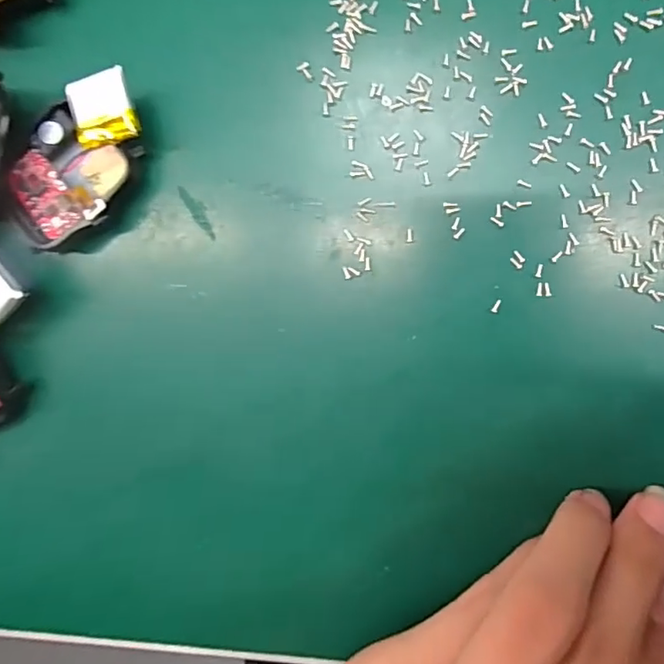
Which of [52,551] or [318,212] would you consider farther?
[52,551]

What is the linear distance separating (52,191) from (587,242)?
16.8 cm

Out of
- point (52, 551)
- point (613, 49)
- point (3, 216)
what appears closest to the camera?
point (613, 49)

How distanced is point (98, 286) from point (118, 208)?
29 mm

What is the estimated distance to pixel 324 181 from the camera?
171 millimetres

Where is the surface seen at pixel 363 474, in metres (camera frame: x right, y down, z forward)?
(0.011, 0.043, 0.182)

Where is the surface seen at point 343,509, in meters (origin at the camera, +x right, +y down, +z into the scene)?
(0.005, 0.054, 0.185)

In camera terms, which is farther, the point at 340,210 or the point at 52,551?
the point at 52,551

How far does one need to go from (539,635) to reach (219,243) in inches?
5.32

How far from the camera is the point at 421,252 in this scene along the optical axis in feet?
0.550

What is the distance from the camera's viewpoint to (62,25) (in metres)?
0.183

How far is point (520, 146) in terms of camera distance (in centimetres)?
15.7

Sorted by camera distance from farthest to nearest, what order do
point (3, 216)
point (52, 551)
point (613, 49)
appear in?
point (52, 551) → point (3, 216) → point (613, 49)

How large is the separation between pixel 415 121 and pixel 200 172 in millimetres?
72

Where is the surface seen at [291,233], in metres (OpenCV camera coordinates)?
(-0.013, -0.033, 0.175)

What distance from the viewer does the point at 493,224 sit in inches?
6.35

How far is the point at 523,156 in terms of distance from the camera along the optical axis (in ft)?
0.515

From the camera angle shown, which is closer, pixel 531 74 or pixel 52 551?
pixel 531 74

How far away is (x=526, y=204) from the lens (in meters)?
0.159

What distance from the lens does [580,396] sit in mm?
163

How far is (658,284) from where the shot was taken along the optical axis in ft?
0.506

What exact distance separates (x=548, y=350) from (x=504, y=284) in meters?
0.024
